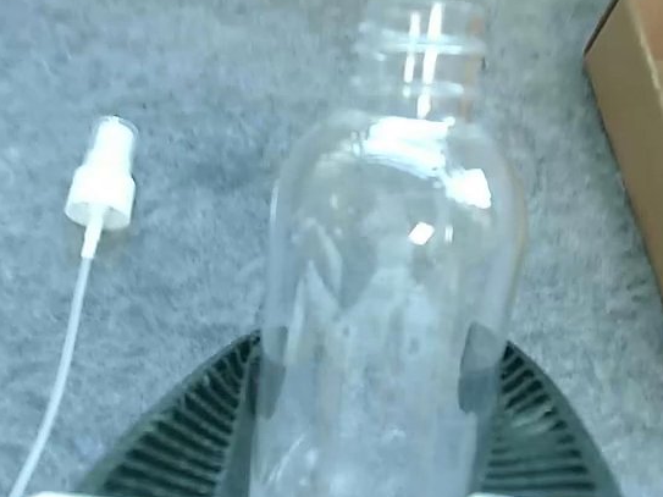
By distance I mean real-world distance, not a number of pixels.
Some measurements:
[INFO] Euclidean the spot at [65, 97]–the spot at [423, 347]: 204 millimetres
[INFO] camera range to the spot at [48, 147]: 237 millimetres
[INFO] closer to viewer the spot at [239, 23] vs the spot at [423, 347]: the spot at [423, 347]
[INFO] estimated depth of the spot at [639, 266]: 206 millimetres
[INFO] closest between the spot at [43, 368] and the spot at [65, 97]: the spot at [43, 368]
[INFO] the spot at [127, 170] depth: 220 millimetres
